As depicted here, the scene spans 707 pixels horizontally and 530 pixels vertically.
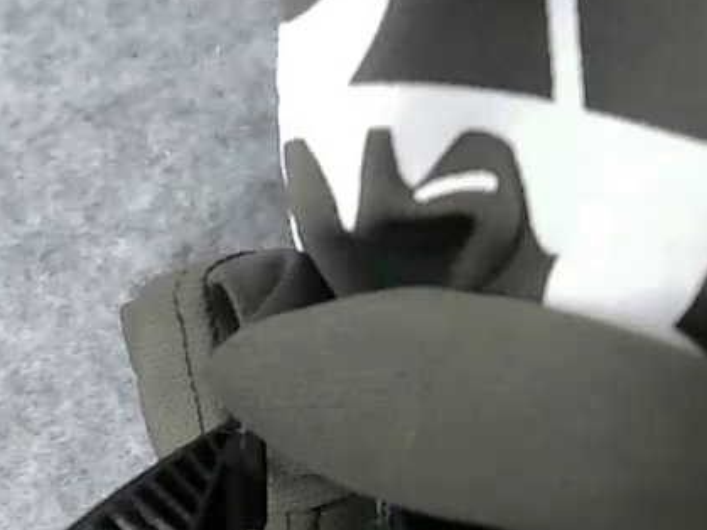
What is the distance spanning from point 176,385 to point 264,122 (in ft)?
0.164

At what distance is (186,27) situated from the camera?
138 millimetres

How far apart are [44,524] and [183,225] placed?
0.209 feet

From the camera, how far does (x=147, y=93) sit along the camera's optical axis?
138mm

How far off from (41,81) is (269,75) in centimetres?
4.1

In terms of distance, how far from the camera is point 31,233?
138 millimetres

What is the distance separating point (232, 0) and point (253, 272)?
48 millimetres

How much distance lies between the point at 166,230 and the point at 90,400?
36 mm

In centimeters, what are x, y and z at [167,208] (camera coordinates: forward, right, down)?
(14.0, -3.4, -1.0)

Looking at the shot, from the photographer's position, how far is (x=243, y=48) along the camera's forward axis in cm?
13.9

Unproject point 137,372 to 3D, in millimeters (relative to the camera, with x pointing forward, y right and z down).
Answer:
(137, -39, 20)

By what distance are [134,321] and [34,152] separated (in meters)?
0.036

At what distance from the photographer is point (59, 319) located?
0.140 meters

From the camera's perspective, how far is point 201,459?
11.2 centimetres

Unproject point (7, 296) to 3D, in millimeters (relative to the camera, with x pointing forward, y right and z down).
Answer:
(139, -64, 6)

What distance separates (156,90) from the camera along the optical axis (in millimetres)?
139

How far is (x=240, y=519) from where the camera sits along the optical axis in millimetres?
112

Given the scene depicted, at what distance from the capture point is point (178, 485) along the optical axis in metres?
0.104
